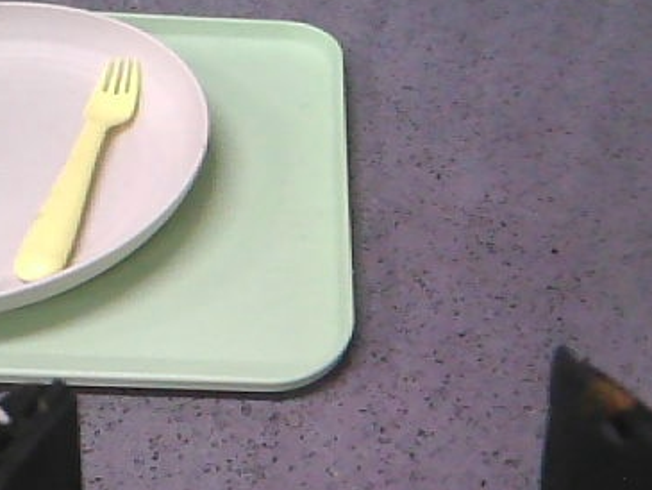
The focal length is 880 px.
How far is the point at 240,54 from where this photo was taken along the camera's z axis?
0.512m

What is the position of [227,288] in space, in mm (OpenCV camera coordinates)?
(-43, 19, 383)

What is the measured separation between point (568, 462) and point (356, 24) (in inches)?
18.46

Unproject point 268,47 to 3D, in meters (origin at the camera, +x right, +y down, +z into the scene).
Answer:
(-0.034, -0.118, 0.520)

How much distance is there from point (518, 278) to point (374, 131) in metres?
0.120

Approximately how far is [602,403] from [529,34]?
48.1 cm

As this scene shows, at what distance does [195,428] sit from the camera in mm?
336

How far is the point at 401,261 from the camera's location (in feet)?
1.324

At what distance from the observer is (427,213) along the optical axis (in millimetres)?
427

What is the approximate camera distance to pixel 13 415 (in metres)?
0.101

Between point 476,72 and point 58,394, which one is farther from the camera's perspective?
point 476,72

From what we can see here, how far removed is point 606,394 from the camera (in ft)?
0.344

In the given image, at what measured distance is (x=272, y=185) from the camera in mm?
432

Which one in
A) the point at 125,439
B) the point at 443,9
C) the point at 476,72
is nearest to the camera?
the point at 125,439

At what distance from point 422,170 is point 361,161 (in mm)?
31

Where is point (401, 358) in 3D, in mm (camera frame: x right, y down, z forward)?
(31, 46, 365)

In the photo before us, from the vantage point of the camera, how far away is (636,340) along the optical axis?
380 mm

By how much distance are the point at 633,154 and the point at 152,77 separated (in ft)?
0.852

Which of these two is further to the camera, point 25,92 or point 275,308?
point 25,92

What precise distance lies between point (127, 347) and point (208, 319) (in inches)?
1.38

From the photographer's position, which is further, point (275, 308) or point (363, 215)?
point (363, 215)

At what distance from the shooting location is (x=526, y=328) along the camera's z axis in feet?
1.250

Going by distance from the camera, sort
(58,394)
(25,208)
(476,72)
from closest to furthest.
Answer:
1. (58,394)
2. (25,208)
3. (476,72)
